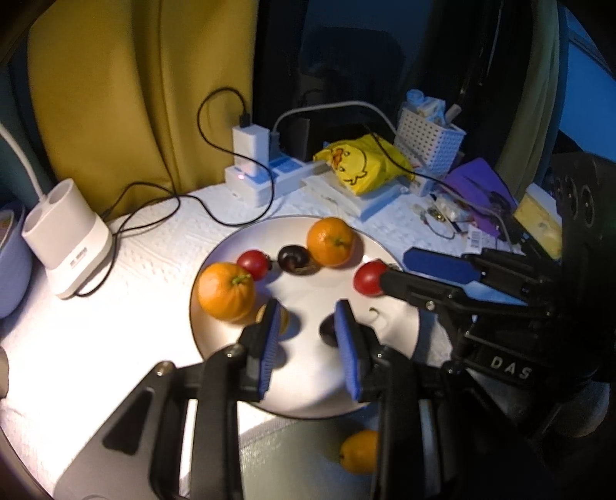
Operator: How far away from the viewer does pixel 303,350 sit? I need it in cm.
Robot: Around 16.5 cm.
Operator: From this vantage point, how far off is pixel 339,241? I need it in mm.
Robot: Looks like 198 mm.
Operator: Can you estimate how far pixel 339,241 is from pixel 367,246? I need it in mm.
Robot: Straight line: 39 mm.
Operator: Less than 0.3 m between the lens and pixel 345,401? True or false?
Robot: True.
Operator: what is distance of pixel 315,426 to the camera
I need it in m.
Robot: It's 0.128 m away.
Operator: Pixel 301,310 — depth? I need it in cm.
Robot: It's about 18.8 cm away.
